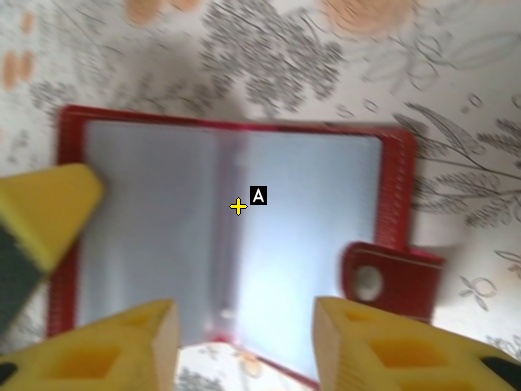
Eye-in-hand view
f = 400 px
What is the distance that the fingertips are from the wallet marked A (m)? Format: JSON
{"result_m": 0.088}
